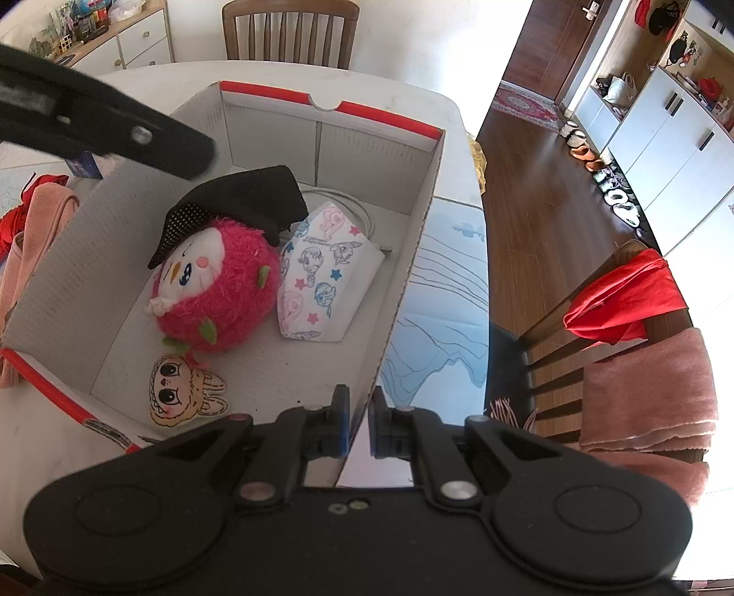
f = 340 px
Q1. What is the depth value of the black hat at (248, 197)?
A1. 22.1 centimetres

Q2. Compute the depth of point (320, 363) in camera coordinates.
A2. 25.0 centimetres

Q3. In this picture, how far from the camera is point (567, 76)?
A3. 197.7 centimetres

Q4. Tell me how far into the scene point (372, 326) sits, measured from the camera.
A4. 26.6 centimetres

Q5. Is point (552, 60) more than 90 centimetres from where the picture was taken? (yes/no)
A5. yes

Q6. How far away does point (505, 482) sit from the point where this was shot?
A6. 6.0 centimetres

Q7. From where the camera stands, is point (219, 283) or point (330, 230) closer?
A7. point (219, 283)

